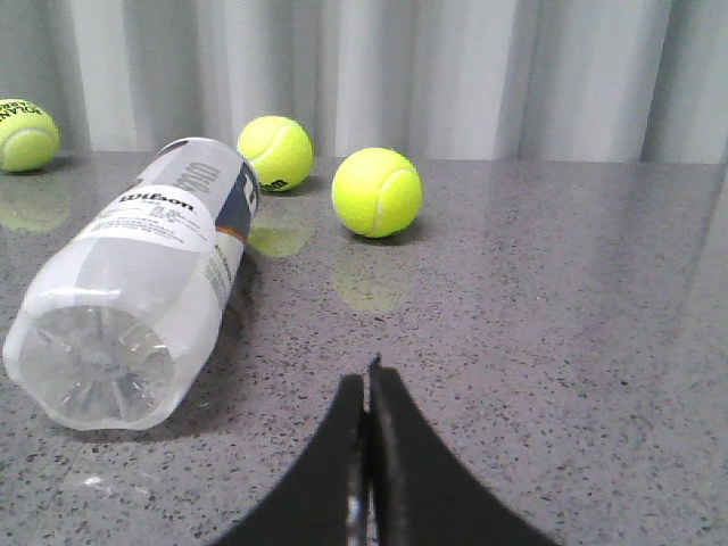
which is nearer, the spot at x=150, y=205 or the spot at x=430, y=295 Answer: the spot at x=150, y=205
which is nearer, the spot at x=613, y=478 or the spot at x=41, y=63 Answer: the spot at x=613, y=478
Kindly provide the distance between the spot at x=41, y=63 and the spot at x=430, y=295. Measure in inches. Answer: roughly 20.4 inches
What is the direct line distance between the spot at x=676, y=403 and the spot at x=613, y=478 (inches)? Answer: roughly 2.6 inches
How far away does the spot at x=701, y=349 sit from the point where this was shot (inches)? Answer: roughly 11.9 inches
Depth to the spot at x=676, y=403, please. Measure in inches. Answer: roughly 10.2 inches
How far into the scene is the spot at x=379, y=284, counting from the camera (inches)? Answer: roughly 13.9 inches
